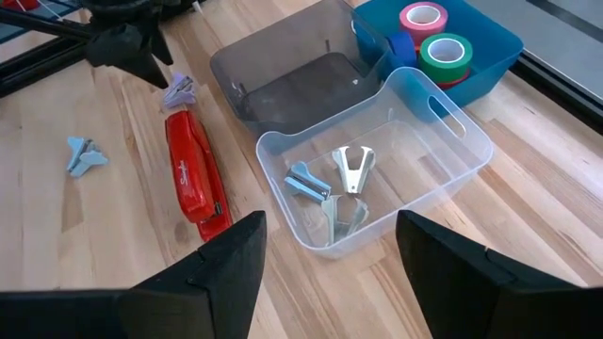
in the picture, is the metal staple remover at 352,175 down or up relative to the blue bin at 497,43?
Down
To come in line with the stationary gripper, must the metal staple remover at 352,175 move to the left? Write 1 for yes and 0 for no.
1
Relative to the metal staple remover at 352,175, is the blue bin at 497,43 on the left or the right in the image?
Right
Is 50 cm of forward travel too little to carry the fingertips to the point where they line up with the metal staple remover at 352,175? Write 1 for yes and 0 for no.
0
